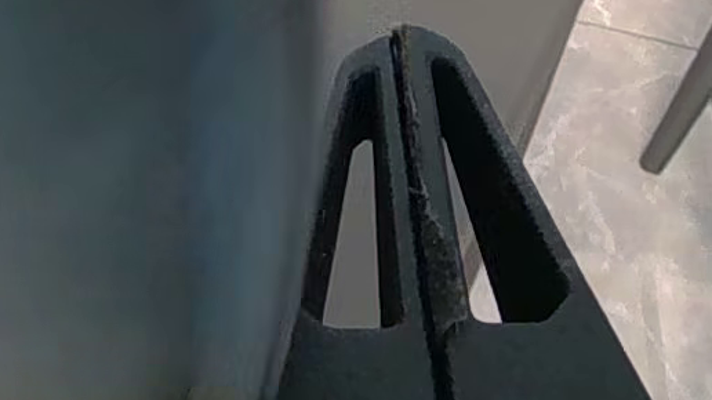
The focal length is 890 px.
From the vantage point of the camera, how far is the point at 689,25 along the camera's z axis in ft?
4.52

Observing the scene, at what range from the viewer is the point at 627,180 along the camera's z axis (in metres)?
1.15

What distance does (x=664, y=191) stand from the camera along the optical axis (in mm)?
1146

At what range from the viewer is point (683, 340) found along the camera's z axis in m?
1.00

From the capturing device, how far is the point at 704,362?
3.252 feet

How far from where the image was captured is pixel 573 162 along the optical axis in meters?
1.15

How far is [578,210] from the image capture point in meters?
1.11
